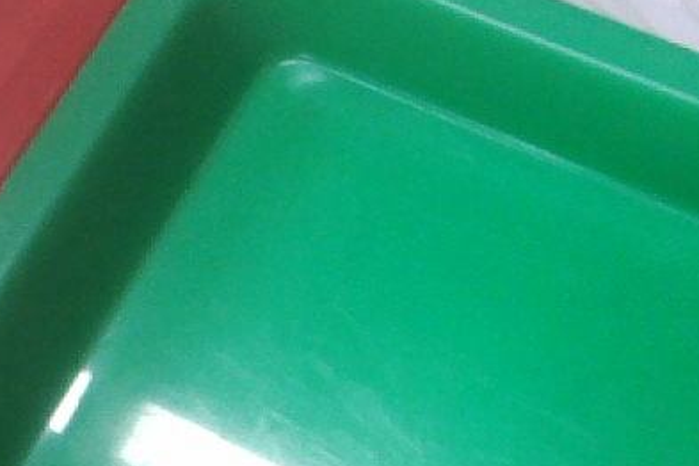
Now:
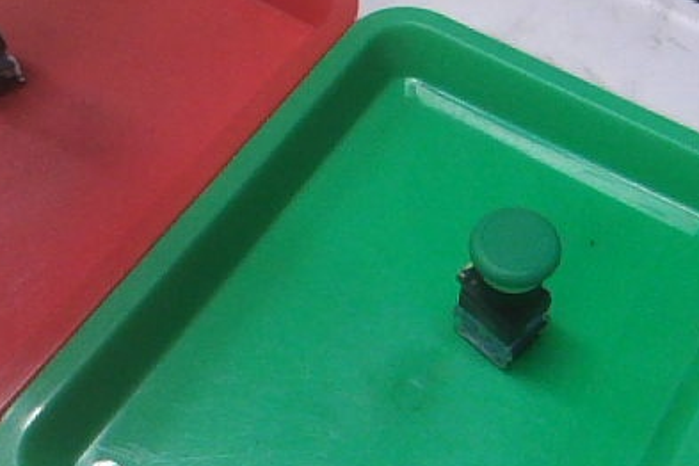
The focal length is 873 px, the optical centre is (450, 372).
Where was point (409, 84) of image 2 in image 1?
[299, 71]
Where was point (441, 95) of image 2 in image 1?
[366, 91]
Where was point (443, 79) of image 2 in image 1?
[364, 58]
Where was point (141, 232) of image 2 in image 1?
out of view
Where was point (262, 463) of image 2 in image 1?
out of view
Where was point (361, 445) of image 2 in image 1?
out of view
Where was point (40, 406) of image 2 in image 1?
out of view
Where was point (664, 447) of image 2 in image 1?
out of view
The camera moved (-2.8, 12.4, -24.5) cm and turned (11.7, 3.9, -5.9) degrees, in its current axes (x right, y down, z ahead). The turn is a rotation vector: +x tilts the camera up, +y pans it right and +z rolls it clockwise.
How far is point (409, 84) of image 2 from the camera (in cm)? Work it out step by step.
Match in image 1: (299, 71)
Lens distortion: small
With the camera's turn undone = (299, 71) rotated by (-11.7, -3.9, 5.9) degrees = (268, 241)
Disparity in y = 241 - 84 = 157 px
Pixels from centre = 241 - 372 = -131 px
Depth = (focal length * move down - pixels from centre * move ahead) / disparity = (873 * 12.4 - (-131) * (-24.5)) / 157 = (10825.2 - 3209.5) / 157 = 7615.7 / 157 = 48.5 cm
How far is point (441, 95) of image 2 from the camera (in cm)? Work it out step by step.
Match in image 1: (366, 91)
Lens distortion: small
With the camera's turn undone = (366, 91) rotated by (-11.7, -3.9, 5.9) degrees = (330, 267)
Disparity in y = 267 - 95 = 172 px
Pixels from centre = 267 - 372 = -105 px
Depth = (focal length * move down - pixels from centre * move ahead) / disparity = (873 * 12.4 - (-105) * (-24.5)) / 172 = (10825.2 - 2572.5) / 172 = 8252.7 / 172 = 48.0 cm
